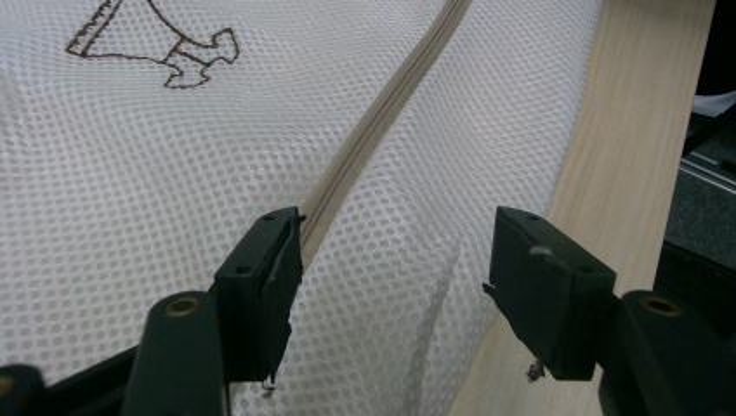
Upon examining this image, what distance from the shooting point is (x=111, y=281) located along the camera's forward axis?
0.424 feet

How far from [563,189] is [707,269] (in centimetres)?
21.7

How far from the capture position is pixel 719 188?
97.7 cm

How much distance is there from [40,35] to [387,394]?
0.696 feet

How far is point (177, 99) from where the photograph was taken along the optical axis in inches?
6.37

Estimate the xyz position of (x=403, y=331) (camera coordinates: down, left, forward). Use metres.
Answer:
(0.038, -0.012, 0.115)

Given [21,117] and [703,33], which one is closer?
[21,117]

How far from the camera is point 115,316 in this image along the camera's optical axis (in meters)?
0.115

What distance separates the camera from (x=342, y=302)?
0.121m

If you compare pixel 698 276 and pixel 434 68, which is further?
pixel 698 276

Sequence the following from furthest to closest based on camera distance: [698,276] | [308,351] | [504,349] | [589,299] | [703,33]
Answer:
[698,276] > [703,33] > [504,349] > [308,351] > [589,299]

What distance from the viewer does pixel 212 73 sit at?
0.560 ft

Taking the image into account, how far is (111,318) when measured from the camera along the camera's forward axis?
4.52 inches

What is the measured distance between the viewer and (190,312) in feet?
0.208

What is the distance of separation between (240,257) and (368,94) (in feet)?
0.386

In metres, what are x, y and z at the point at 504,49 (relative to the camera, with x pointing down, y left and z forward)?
(-0.082, -0.072, 0.194)

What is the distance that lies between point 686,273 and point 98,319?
0.365m

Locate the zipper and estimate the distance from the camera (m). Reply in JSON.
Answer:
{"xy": [382, 122], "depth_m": 0.163}
